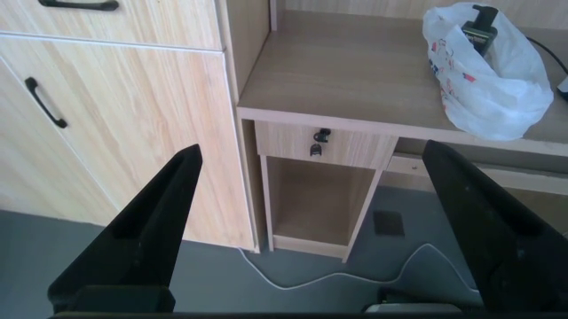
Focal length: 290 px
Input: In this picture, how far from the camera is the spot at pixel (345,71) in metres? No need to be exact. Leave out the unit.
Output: 0.63
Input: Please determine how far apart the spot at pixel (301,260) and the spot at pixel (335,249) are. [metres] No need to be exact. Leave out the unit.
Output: 0.14
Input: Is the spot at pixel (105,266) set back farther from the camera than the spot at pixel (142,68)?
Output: no
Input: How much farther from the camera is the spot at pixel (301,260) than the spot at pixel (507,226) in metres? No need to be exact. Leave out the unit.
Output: 0.98
